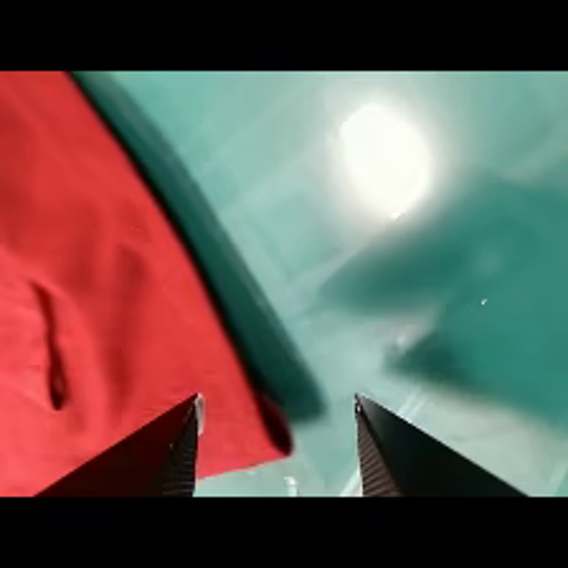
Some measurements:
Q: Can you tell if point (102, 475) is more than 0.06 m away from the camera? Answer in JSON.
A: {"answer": true}
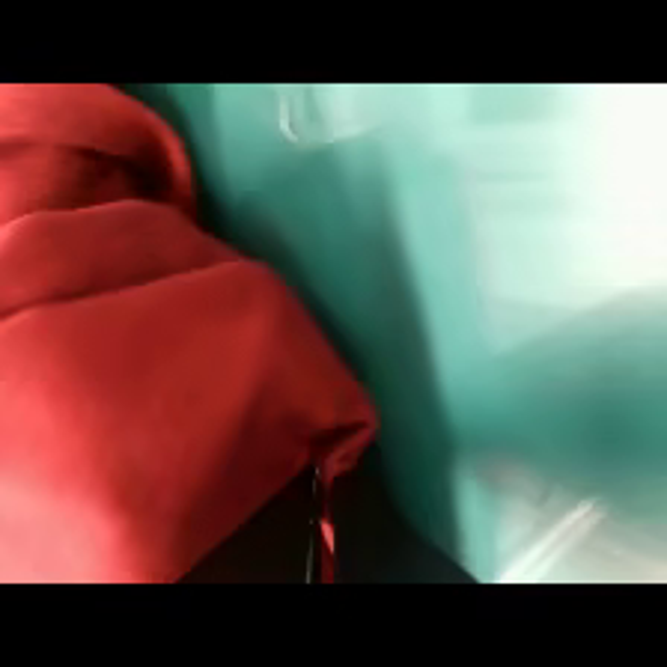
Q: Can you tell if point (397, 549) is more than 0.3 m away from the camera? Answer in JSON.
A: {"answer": false}
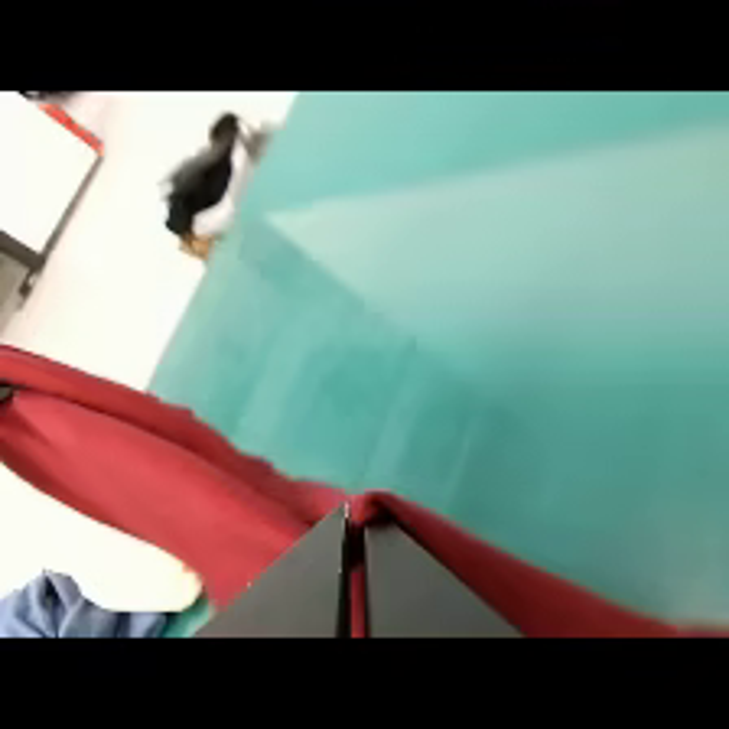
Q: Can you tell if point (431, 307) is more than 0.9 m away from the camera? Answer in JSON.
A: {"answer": false}
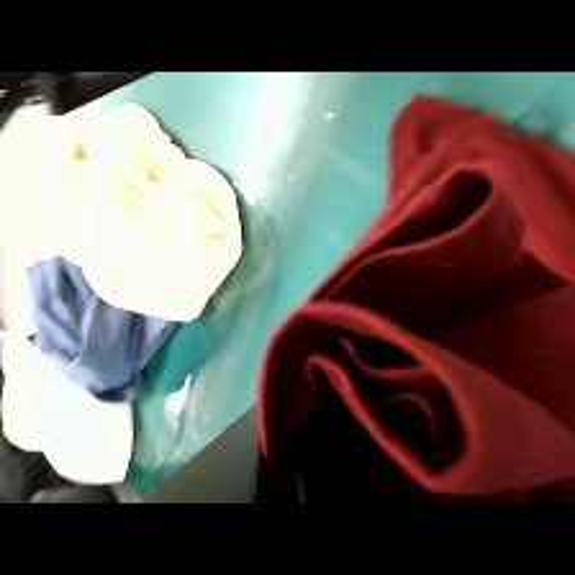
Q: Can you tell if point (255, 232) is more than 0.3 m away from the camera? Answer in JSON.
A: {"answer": true}
